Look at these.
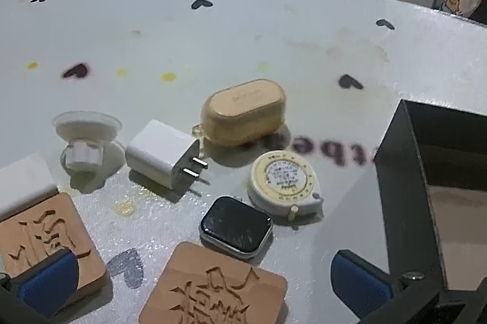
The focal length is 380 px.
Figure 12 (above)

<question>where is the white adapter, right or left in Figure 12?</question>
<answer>left</answer>
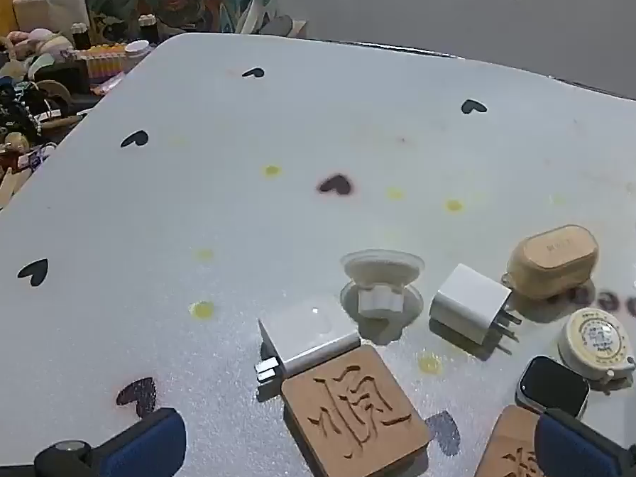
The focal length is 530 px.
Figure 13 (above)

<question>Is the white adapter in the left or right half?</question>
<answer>right</answer>
